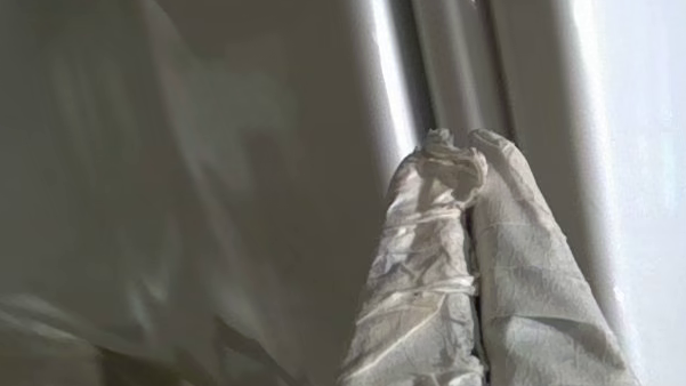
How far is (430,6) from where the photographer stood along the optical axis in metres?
0.145

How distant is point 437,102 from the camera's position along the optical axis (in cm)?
15.0

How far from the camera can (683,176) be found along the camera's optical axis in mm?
179

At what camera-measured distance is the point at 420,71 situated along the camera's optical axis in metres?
0.150

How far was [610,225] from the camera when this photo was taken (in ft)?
0.484

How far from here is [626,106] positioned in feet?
0.494

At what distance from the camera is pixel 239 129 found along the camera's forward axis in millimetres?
182

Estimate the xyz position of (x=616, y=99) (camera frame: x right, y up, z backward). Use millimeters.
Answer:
(56, 19, -148)

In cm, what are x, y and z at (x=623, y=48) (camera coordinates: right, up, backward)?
(5.8, 3.0, -14.9)

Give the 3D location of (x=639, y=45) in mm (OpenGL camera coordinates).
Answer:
(64, 32, -156)

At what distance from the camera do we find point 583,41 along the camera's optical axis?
0.453 ft

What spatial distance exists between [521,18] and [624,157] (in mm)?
37

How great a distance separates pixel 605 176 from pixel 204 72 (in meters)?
0.097

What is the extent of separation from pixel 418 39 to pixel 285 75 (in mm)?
31

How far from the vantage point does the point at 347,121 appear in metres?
0.156

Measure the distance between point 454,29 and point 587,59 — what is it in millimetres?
26
